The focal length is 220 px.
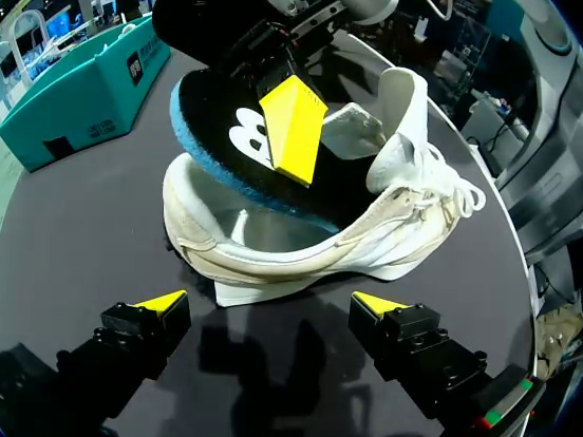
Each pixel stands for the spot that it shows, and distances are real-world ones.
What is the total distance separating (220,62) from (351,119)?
9.4 centimetres

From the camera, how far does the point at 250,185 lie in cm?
6.6

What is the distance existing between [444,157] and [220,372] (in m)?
0.419

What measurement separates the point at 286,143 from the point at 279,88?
0.028 metres

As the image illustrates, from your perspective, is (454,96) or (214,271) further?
(454,96)

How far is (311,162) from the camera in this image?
0.286 feet

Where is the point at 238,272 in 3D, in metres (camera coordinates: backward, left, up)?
(-0.116, 0.029, -0.029)

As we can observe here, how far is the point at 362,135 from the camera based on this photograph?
135 mm

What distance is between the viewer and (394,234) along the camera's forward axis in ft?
0.460

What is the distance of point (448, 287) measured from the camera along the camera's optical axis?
197 mm

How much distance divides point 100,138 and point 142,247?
22.2cm

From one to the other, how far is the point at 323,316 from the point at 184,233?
135 millimetres

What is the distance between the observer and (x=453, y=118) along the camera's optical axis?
1424mm

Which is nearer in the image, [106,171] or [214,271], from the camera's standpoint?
[214,271]

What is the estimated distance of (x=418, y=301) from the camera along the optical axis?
188mm

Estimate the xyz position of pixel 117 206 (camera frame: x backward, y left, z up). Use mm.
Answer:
(-201, 200, 14)

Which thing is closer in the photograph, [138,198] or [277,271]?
[277,271]

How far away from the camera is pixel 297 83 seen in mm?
80

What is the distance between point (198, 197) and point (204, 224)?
0.040ft

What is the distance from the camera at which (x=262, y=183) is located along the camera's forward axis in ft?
0.230

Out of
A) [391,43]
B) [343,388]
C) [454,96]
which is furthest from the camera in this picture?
[391,43]

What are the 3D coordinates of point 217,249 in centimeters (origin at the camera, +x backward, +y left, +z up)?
(-10.1, 3.5, -1.5)

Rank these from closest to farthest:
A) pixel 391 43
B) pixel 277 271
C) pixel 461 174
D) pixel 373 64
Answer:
pixel 277 271 < pixel 461 174 < pixel 373 64 < pixel 391 43
